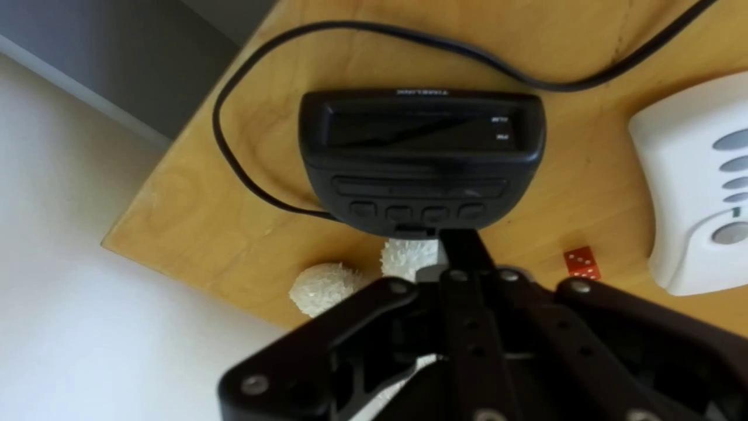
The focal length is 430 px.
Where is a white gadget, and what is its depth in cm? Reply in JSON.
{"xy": [701, 187], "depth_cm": 17.6}
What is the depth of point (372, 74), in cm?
18.2
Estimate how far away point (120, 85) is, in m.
0.29
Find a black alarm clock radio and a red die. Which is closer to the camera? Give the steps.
Black alarm clock radio: at (420, 166), depth ≈ 16.1 cm
Red die: at (582, 263), depth ≈ 25.3 cm
Compare the depths: 16.1 < 25.3
Answer: black alarm clock radio
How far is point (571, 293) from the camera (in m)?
0.12
